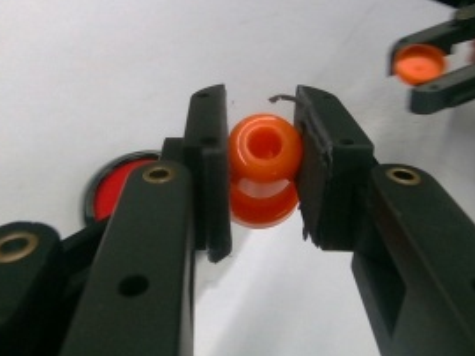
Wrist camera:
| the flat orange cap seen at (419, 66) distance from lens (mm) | 216 |
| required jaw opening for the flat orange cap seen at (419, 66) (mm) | 29 |
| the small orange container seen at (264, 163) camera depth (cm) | 9.9 |
